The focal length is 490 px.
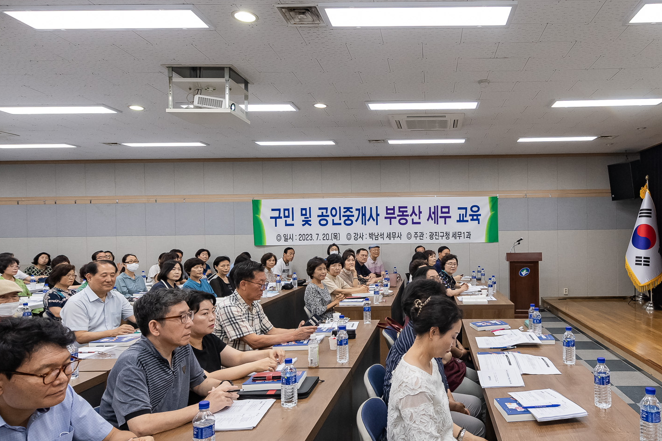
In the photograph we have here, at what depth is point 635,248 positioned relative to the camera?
8.06 metres

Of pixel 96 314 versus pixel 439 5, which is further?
pixel 96 314

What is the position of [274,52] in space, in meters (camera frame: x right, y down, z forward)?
(-0.42, -1.40, 4.34)

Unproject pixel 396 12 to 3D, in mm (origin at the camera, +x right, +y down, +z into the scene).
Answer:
(479, -1436, 3412)

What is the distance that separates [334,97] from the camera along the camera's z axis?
5.67 metres

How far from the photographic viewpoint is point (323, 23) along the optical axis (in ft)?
12.1

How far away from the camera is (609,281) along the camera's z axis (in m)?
9.07

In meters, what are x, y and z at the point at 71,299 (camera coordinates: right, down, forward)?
(-2.12, 0.68, 4.68)

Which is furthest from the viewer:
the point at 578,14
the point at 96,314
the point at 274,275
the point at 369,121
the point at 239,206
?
the point at 239,206

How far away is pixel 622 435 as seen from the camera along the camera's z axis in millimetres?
1708

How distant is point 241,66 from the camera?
4748 mm

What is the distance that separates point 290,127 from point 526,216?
201 inches

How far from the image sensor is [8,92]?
19.7 ft

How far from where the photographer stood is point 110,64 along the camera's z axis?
487 cm

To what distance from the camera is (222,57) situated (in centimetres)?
457

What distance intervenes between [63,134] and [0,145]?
5.64ft

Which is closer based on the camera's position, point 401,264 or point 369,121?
point 369,121

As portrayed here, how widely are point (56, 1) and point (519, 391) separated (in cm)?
373

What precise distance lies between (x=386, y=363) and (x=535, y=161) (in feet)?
25.8

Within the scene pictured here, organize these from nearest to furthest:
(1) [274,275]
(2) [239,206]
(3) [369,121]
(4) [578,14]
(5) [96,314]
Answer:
(4) [578,14]
(5) [96,314]
(3) [369,121]
(1) [274,275]
(2) [239,206]

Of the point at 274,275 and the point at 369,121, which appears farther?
the point at 274,275

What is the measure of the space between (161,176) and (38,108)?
13.7 ft

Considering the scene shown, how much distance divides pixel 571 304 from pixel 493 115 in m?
4.61
